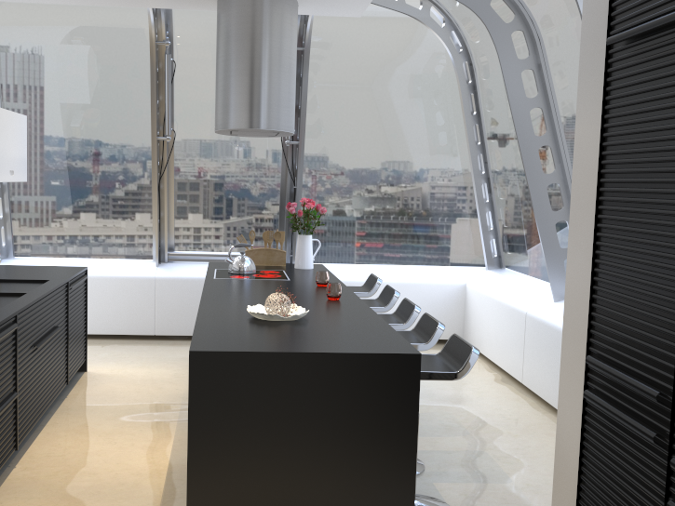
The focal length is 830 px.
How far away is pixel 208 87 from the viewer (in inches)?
308

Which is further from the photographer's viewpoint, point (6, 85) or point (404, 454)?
point (6, 85)

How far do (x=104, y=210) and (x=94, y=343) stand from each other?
4.44 feet

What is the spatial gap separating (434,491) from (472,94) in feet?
15.5

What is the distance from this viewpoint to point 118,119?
25.7ft

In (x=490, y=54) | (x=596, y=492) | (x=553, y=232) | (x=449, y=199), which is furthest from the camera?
(x=449, y=199)

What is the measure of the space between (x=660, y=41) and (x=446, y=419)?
11.8 feet

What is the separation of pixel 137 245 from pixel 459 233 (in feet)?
10.9

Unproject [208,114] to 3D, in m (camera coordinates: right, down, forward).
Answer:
(-1.25, -1.33, 7.90)

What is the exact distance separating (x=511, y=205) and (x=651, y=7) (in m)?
5.46

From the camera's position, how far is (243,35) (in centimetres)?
570

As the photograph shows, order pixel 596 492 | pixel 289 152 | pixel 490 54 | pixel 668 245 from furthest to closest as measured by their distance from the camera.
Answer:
pixel 289 152
pixel 490 54
pixel 596 492
pixel 668 245

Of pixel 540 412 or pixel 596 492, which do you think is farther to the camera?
pixel 540 412

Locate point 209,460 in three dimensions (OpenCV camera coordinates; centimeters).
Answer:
(-56, 90, 353)

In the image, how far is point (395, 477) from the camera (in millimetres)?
3652

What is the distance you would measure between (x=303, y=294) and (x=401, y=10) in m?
2.94

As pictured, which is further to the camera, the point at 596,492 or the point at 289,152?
the point at 289,152

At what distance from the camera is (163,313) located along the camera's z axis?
7.93 meters

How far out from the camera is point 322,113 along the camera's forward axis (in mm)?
8027

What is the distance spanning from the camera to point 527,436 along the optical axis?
5352mm

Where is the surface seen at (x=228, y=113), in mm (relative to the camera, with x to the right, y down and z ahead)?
(-773, -987, 5832)

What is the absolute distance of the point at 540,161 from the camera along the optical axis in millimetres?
6408

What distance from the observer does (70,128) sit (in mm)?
7794
